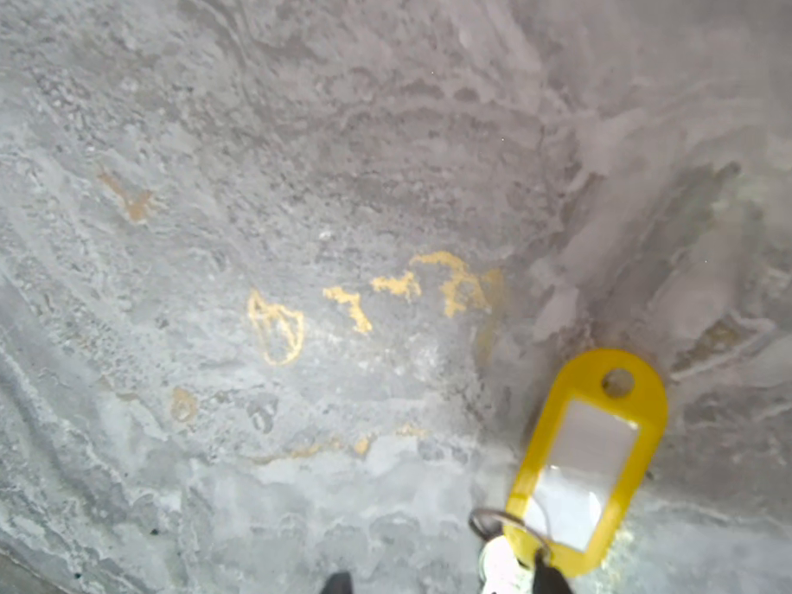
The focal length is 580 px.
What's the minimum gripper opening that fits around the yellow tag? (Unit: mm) Something like 22 mm.
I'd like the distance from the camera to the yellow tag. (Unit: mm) That's 114 mm.
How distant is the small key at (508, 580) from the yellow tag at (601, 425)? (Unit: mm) Somewhere around 44 mm.
